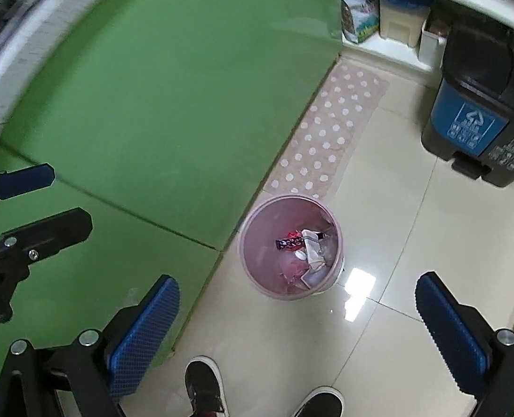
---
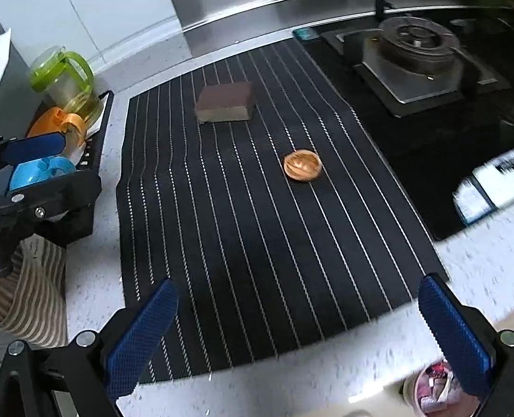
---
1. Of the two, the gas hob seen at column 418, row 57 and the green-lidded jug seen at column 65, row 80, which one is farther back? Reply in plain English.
The green-lidded jug is further.
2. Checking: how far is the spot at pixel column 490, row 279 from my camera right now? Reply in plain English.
It's about 19.1 centimetres away.
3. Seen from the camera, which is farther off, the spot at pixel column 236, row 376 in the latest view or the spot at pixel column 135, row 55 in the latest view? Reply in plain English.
Farther: the spot at pixel column 135, row 55 in the latest view
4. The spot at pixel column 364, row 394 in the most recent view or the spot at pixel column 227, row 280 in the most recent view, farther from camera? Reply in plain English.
I think the spot at pixel column 227, row 280 in the most recent view.
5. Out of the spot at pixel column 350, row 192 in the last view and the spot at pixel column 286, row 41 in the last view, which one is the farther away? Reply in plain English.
The spot at pixel column 286, row 41 in the last view.
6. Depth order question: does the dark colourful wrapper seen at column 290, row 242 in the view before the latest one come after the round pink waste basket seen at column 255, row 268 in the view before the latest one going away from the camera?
Yes
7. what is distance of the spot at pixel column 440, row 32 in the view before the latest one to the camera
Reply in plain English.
About 64.4 centimetres from the camera.
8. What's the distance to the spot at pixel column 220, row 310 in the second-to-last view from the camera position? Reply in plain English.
Maybe 83.7 centimetres.
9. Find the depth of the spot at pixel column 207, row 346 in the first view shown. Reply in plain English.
Roughly 81.9 centimetres from the viewpoint.
